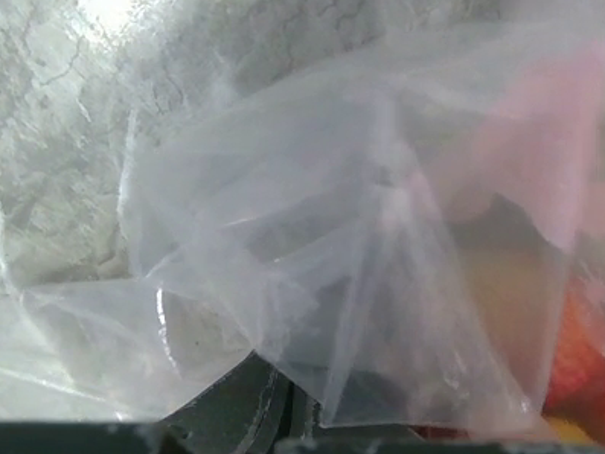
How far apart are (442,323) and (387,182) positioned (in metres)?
0.038

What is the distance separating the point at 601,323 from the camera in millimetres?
141

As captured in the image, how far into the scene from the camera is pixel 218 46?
11.9cm

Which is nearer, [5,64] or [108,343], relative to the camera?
[5,64]

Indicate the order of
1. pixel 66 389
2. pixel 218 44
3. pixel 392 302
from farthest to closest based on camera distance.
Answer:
pixel 66 389, pixel 392 302, pixel 218 44

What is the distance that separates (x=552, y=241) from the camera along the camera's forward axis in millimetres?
138

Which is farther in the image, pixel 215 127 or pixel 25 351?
pixel 25 351

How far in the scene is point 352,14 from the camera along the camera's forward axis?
0.116m

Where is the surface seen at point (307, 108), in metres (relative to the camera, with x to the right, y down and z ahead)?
(0.001, -0.024, 0.125)

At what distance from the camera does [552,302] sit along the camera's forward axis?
0.141m

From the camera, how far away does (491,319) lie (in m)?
0.142

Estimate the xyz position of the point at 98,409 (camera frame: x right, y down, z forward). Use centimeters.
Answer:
(-5.7, 5.1, 16.7)

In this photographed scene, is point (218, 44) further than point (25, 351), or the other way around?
point (25, 351)

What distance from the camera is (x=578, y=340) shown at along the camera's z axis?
0.143 metres

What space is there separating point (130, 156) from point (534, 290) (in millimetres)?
98

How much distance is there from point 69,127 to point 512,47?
92 millimetres

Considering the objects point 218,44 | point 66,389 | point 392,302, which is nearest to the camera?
point 218,44

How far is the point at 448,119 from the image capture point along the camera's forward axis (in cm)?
12.5

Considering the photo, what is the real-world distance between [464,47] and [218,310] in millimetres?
82

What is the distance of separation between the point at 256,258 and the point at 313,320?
20 mm

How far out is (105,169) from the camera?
0.133 m

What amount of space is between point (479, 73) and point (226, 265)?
0.070 metres

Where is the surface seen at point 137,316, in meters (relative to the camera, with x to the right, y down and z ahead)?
(-0.041, 0.022, 0.150)
